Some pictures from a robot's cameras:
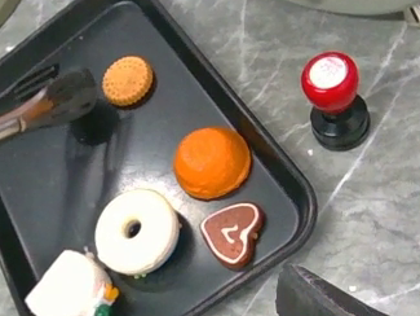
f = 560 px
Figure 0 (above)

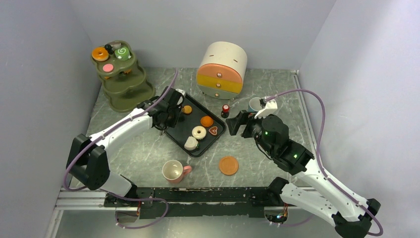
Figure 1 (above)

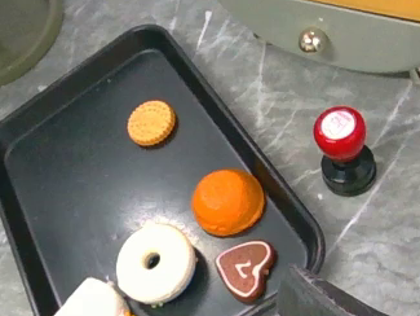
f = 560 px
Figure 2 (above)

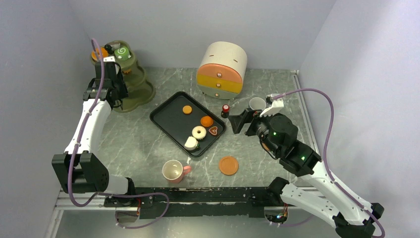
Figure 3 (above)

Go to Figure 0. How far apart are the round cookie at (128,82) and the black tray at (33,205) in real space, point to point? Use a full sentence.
The distance of the round cookie at (128,82) from the black tray at (33,205) is about 5.6 in.

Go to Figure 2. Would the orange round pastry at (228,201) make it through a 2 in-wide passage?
no

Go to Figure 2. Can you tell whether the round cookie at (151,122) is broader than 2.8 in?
no

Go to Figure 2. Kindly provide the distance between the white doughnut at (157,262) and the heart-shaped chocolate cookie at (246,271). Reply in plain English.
Straight-line distance, the white doughnut at (157,262) to the heart-shaped chocolate cookie at (246,271): 3.0 in.

